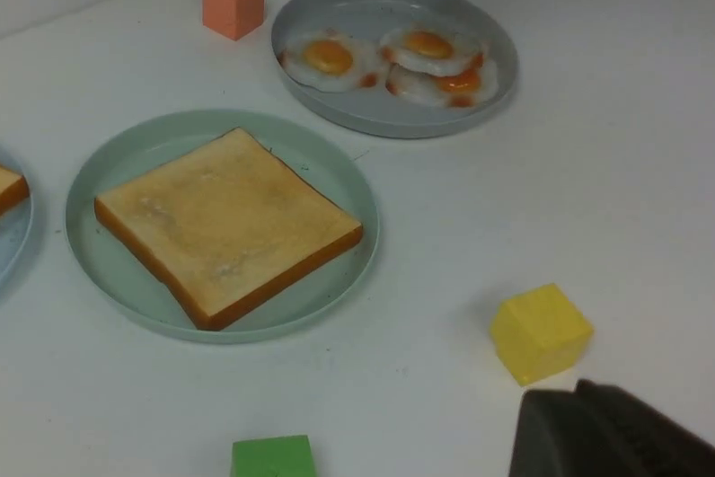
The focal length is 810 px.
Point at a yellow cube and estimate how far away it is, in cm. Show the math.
Location: (542, 329)
Edges: (496, 349), (583, 316)
Size in pixels = √((583 - 496)² + (349 - 316)²) = 93 px
True size ≈ 4.7 cm
Depth = focal length · true size / size in pixels = 810 · 4.7 / 93 = 40.9 cm
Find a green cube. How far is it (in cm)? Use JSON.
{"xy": [274, 468], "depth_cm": 34.8}
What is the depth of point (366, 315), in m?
0.454
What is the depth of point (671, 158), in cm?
56.8
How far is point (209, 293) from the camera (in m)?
0.431
